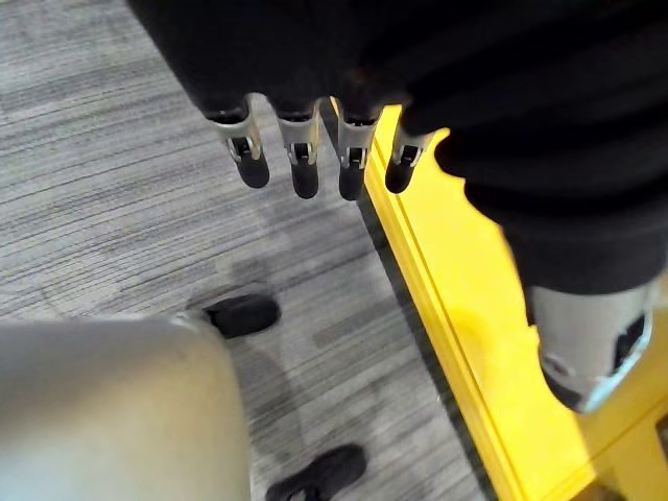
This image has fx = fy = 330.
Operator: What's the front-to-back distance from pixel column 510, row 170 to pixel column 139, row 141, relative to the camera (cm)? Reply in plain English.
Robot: In this image, pixel column 139, row 141 is behind pixel column 510, row 170 by roughly 47.9 cm.
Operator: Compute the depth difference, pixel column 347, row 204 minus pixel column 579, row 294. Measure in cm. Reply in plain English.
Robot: Along the optical axis, pixel column 347, row 204 is offset behind pixel column 579, row 294 by 55.8 cm.
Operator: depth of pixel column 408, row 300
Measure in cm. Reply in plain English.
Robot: The camera sees pixel column 408, row 300 at a depth of 64.1 cm.
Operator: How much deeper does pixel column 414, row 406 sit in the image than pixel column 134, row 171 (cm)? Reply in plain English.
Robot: Relative to the camera, pixel column 414, row 406 is deeper than pixel column 134, row 171 by 9.6 cm.
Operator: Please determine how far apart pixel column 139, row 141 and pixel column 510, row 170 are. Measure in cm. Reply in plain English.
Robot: Between pixel column 139, row 141 and pixel column 510, row 170, the distance is 63.0 cm.
